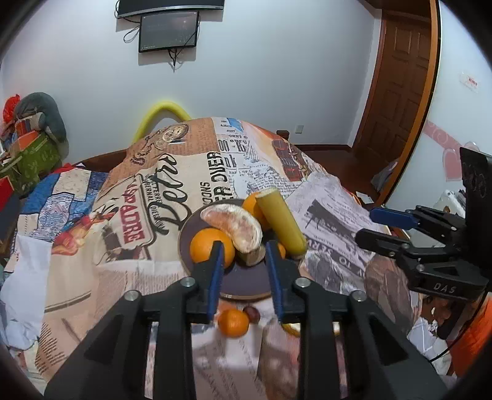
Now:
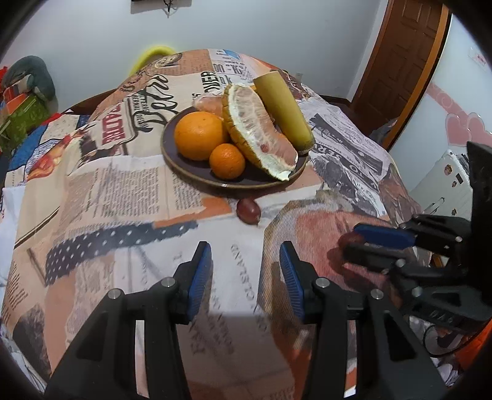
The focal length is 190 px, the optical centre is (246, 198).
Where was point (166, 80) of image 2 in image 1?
[175, 161]
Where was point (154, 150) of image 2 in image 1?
[173, 256]
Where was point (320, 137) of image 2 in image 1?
[316, 230]
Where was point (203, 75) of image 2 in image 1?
[209, 157]
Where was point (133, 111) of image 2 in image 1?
[147, 203]
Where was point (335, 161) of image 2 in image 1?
[326, 258]
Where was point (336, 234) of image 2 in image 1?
hidden
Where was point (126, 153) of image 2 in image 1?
[149, 257]
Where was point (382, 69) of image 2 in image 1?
[380, 110]
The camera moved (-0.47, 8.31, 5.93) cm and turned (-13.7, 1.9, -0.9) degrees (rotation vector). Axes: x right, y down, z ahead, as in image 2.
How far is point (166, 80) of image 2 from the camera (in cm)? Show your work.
In image 1: (175, 161)
Lens distortion: too large to triangulate
Depth by eye ≈ 37.4 cm
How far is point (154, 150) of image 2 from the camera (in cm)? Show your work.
In image 1: (173, 256)
Lens distortion: too large to triangulate
Depth by eye ≈ 21.7 cm
